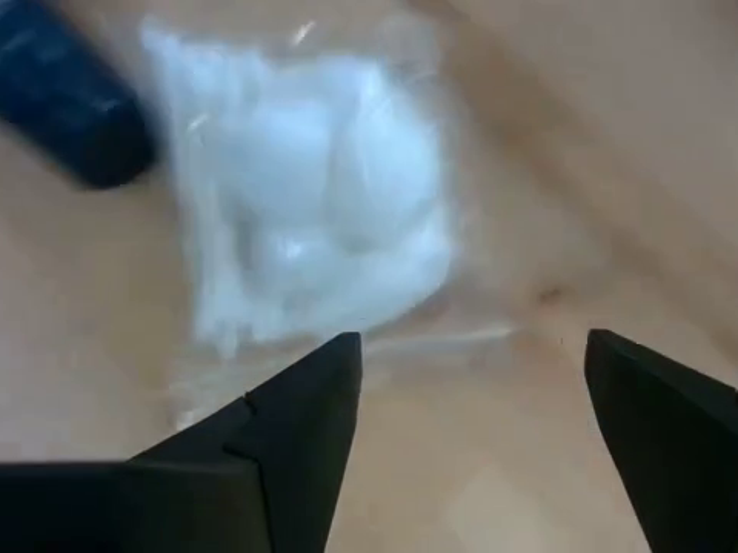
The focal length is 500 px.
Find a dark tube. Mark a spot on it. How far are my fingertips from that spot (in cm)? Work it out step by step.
Where the fingertips would meet: pixel (485, 360), depth ≈ 10.9 cm
Dark tube: pixel (54, 92), depth ≈ 12.7 cm
Ahead = object depth - fingertip depth = 12.7 - 10.9 = 1.8 cm
Right of the fingertips ≈ -10.8 cm
Down from the fingertips ≈ -6.5 cm
Distance = sqrt(ahead^2 + right^2 + down^2) = sqrt(1.8^2 + (-10.8)^2 + (-6.5)^2) = 12.7 cm
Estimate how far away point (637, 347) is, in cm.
9.5
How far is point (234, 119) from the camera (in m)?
0.141
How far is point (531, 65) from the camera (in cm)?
14.9
